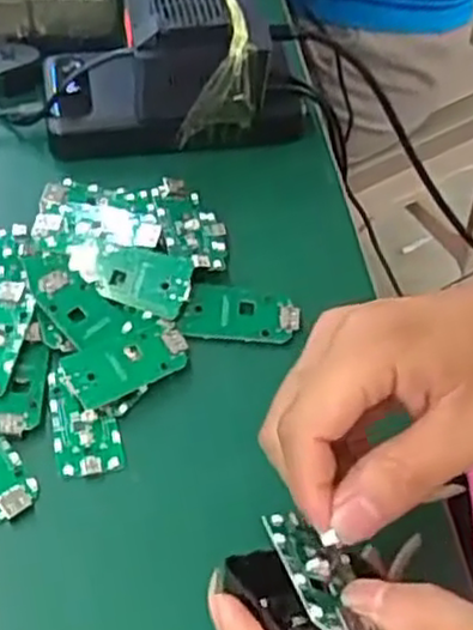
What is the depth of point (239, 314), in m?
0.420
